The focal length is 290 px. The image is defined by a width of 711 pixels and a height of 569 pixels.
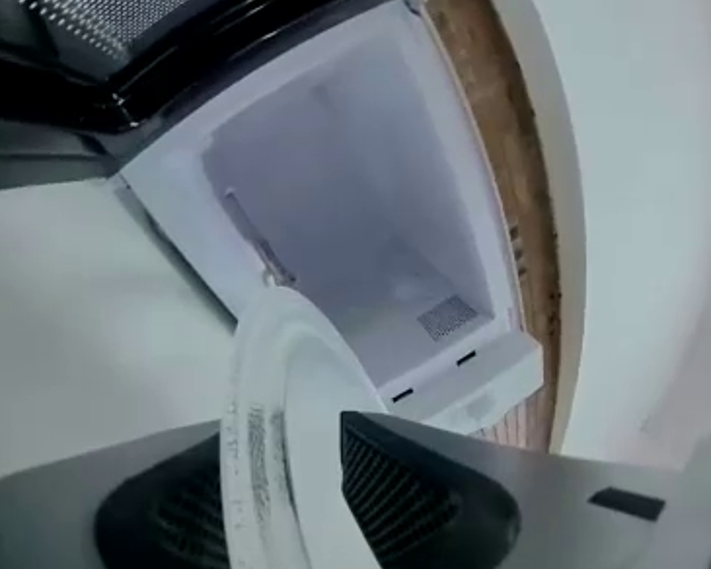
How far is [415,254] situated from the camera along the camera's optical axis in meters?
0.447

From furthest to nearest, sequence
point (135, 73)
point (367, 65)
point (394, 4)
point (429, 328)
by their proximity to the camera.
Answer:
point (429, 328), point (367, 65), point (394, 4), point (135, 73)

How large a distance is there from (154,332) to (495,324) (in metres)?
0.311

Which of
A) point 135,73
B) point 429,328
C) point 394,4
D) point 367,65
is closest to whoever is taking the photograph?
point 135,73

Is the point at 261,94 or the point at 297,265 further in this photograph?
the point at 297,265

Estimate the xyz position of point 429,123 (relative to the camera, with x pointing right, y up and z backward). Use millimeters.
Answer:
(58, 118, -202)

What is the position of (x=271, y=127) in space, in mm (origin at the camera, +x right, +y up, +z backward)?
(-119, 236, -391)

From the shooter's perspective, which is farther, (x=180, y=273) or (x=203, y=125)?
(x=180, y=273)

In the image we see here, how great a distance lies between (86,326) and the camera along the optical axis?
9.8 cm

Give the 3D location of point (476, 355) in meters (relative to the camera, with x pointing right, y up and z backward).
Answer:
(0.135, -0.078, -0.320)

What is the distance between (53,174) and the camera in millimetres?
94

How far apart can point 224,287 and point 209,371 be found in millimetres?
63

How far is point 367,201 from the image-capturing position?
1.569ft

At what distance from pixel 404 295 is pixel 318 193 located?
0.212 meters

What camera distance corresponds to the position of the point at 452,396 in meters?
0.302

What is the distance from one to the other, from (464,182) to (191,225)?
0.210m

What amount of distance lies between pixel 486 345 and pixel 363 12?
1.059 ft

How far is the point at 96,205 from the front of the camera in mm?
135

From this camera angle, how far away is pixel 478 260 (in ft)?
0.877

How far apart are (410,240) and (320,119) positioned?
23.2 centimetres

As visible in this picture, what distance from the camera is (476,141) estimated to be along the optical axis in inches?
8.37

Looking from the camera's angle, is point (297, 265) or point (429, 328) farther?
point (297, 265)

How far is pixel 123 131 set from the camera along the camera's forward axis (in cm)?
10.7
